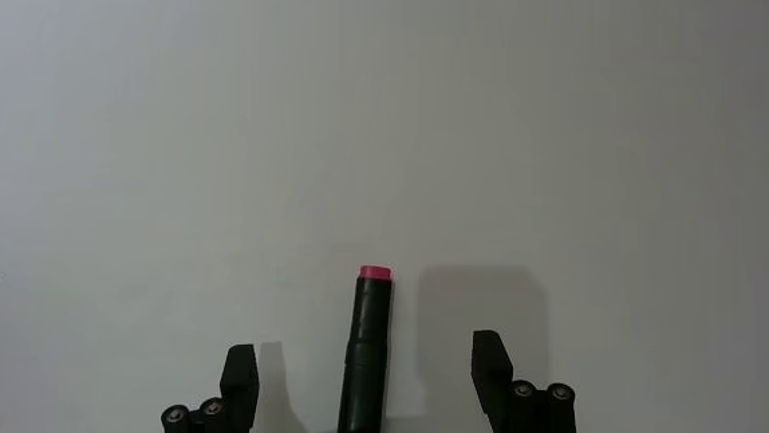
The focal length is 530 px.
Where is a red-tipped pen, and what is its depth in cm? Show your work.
Position in the image: (369, 339)
Endpoints: (344, 365), (388, 370)
Size in the image = sqrt((388 - 344)^2 + (370 - 365)^2) = 44 px
Real size: about 1.7 cm
Depth = focal length * real size / size in the image = 530 * 1.7 / 44 = 20.5 cm
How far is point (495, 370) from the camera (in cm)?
15.2
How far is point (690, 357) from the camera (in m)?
0.224
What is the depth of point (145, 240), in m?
0.222
